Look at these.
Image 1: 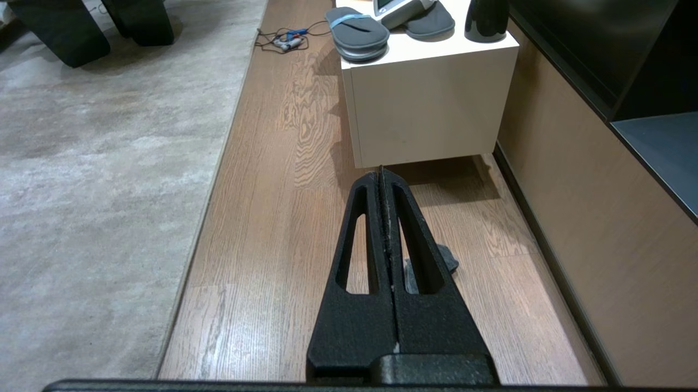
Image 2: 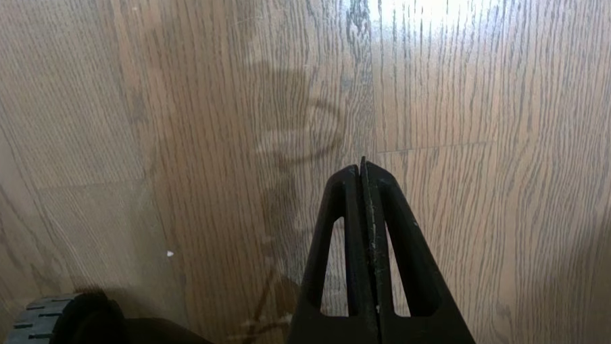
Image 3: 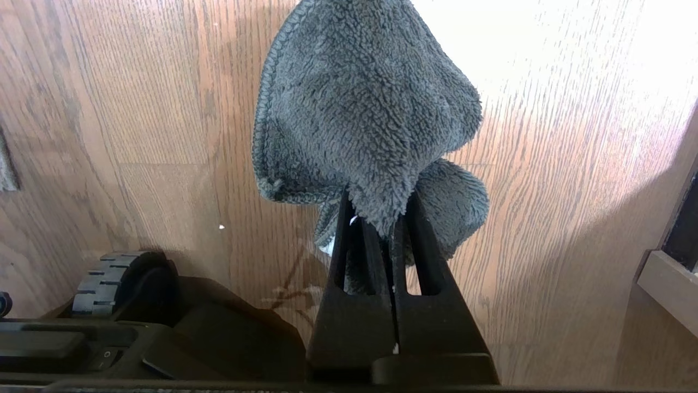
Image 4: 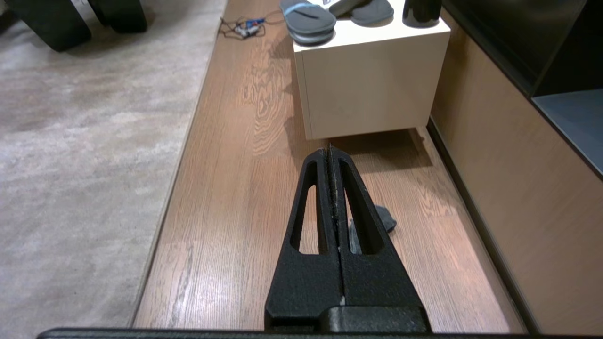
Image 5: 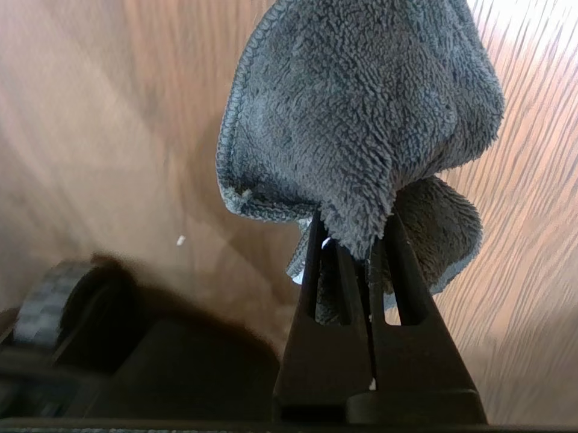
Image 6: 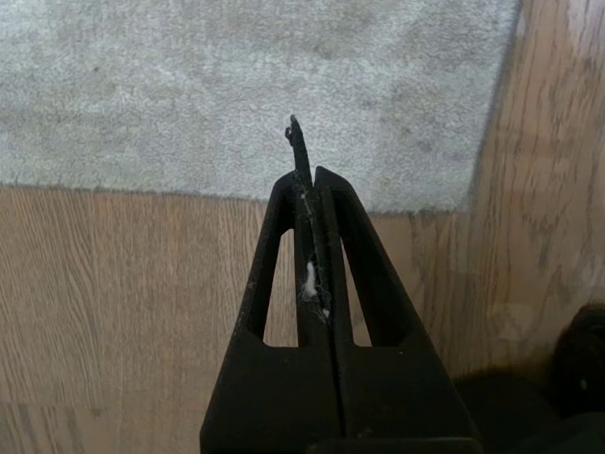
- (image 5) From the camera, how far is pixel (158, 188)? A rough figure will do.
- 43 centimeters
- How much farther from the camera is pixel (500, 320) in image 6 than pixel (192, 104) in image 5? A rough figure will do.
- 20 centimeters
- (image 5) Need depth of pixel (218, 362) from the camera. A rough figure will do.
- 50 centimeters
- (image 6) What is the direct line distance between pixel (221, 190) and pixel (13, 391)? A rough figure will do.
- 37 centimeters
